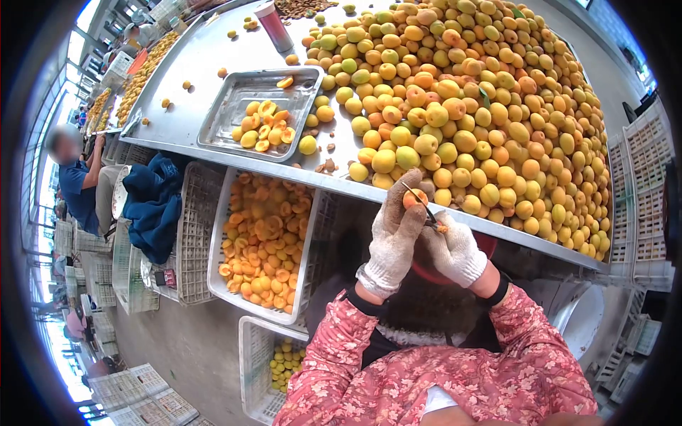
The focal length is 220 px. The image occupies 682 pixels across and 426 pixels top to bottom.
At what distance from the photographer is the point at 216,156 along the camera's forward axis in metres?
0.45

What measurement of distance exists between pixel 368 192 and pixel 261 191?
1.396 ft

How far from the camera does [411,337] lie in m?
0.58

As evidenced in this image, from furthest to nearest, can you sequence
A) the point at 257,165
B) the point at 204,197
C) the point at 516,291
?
the point at 204,197, the point at 257,165, the point at 516,291

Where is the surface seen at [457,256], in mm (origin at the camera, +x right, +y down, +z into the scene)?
(145, 58, 264)

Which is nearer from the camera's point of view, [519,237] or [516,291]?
[516,291]

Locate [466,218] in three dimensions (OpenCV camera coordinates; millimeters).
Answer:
(210, 11, 350)

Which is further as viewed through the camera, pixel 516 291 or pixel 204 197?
pixel 204 197

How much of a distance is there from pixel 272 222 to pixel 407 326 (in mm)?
574

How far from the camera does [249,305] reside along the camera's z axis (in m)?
0.58

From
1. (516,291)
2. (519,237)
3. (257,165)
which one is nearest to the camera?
(516,291)

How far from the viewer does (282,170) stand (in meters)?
0.42

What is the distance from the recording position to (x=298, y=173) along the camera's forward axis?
41.0 centimetres

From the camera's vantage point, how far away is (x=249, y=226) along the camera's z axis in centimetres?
66.8

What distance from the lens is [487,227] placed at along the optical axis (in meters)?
0.34

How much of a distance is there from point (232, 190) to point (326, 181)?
434mm

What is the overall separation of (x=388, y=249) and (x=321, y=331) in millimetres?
176

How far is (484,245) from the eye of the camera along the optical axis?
1.615ft

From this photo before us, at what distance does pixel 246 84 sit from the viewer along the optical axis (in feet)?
1.70

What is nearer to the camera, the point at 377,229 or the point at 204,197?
the point at 377,229

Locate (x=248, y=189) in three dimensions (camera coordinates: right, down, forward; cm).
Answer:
(-35.6, -8.2, 70.6)

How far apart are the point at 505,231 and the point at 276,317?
1.971ft

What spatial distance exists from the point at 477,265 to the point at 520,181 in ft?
0.69
